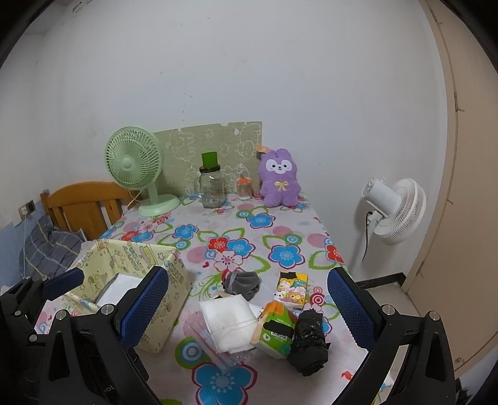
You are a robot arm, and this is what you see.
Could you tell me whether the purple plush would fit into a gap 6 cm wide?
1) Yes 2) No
2)
